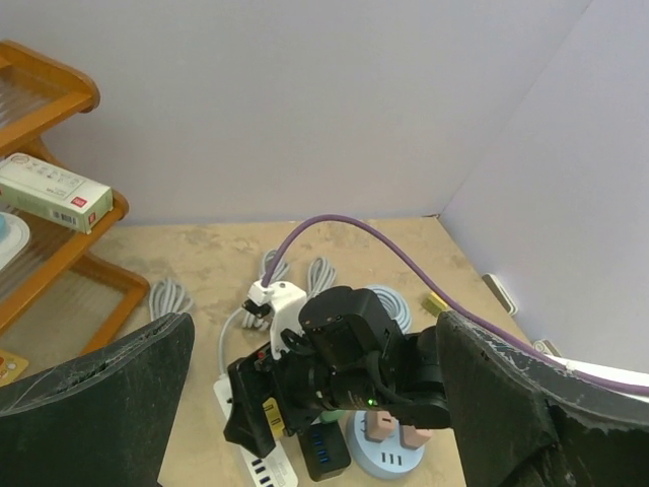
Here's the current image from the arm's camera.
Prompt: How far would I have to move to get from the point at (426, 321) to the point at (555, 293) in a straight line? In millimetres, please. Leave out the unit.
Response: 288

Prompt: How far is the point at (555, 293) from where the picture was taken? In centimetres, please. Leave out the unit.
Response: 87.7

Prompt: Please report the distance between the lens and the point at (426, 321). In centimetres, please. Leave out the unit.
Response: 82.5

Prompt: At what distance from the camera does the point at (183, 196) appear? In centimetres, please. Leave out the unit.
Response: 72.9

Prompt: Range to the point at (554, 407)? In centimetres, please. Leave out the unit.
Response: 7.0

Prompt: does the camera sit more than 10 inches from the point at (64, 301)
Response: Yes.

